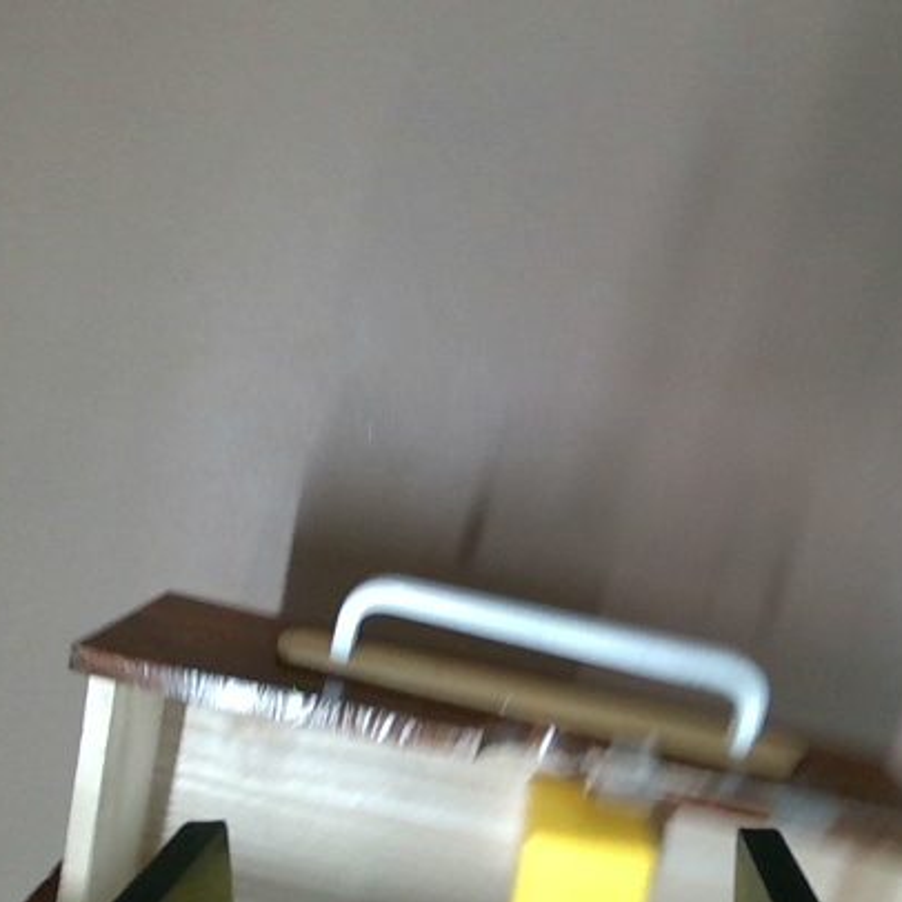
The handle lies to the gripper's right.
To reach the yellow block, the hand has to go right.
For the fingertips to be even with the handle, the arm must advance 0.167 m.
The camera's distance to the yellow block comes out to 0.338 m.
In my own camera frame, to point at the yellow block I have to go down.
